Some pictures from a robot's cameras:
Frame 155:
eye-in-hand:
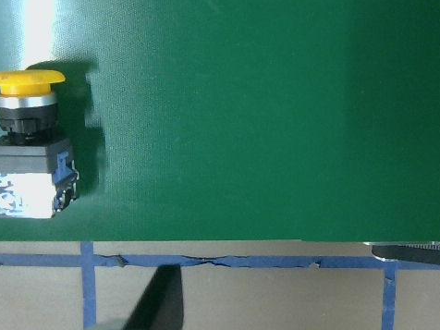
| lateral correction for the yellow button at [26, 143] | left |
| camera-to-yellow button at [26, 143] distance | 9 inches |
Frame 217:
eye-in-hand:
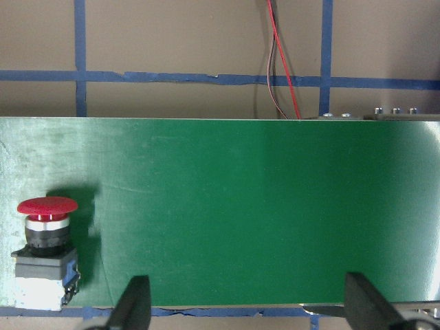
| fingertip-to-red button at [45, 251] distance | 6 inches |
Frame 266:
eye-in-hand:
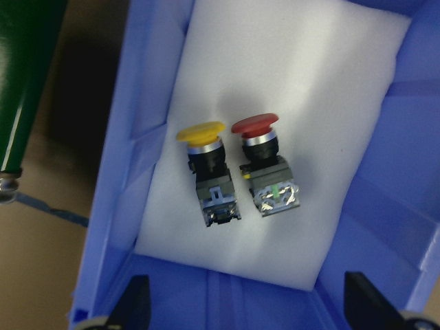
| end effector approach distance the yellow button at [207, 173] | 4 inches |
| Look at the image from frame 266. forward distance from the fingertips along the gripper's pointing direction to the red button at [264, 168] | 4 inches |
